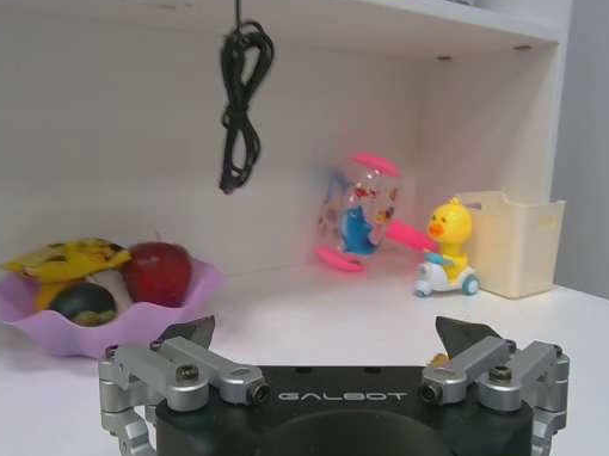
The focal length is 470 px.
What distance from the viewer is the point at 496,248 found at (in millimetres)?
599

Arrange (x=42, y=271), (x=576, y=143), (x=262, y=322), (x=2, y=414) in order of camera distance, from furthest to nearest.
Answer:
(x=576, y=143)
(x=262, y=322)
(x=42, y=271)
(x=2, y=414)

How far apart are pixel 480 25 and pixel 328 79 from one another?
0.795ft

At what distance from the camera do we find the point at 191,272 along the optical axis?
0.515 m

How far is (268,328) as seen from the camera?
1.633ft

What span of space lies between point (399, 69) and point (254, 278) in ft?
1.379

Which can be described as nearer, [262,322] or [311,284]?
[262,322]

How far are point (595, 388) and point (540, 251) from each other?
9.53 inches

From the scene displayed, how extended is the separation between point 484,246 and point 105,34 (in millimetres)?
534

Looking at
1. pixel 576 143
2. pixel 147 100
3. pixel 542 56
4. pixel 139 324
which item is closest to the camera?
pixel 139 324

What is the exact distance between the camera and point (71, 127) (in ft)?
1.727

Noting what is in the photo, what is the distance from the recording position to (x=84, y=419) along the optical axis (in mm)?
333

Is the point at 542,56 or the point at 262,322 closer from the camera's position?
the point at 262,322

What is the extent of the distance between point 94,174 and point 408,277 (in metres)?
0.445

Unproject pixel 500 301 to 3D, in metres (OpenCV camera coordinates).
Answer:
(0.249, 0.093, 0.591)

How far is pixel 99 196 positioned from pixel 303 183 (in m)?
0.292

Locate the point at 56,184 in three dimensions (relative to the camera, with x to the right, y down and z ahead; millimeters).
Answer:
(-284, -50, 530)

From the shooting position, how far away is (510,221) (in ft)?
1.900

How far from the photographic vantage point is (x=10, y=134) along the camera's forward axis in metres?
0.496

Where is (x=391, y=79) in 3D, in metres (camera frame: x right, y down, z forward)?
(0.143, -0.247, 0.765)

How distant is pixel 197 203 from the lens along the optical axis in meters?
0.627

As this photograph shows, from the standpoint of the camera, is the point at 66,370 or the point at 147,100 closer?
the point at 66,370

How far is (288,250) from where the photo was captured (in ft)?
2.363
